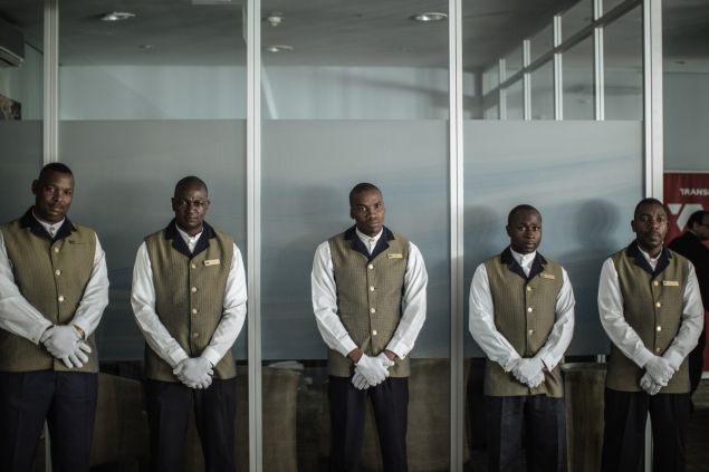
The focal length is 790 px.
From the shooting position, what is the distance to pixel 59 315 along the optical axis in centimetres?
358

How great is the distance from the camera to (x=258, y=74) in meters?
4.17

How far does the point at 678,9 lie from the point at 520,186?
287cm

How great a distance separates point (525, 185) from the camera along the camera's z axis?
14.1 ft

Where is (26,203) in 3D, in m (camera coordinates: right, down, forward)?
(-1.74, -0.17, 4.18)

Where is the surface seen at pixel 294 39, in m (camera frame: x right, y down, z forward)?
(-0.32, -1.06, 4.25)

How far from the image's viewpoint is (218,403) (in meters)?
3.68

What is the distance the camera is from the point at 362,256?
3846mm

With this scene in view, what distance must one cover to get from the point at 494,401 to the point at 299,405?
1020 mm

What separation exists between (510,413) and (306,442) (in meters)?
1.09

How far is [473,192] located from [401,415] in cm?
126

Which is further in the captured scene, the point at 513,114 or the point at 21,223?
the point at 513,114

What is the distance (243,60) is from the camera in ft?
13.8

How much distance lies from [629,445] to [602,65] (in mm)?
2130

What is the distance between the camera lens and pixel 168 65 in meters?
4.17

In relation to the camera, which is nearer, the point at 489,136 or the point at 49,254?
the point at 49,254

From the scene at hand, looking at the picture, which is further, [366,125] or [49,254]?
[366,125]

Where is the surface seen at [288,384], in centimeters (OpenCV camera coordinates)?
(-35, 79, 417)

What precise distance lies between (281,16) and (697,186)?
5487 millimetres

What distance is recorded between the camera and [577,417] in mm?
4281

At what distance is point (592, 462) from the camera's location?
4.27m
